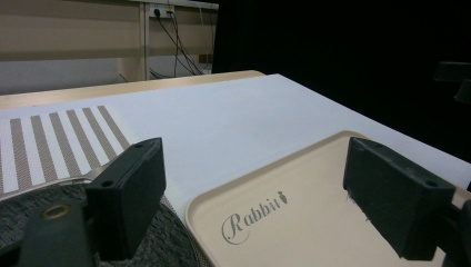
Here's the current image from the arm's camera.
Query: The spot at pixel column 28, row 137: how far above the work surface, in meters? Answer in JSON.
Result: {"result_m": 0.000}
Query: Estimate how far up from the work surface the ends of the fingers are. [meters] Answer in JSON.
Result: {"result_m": 0.152}
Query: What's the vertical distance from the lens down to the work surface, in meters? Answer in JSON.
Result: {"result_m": 0.213}
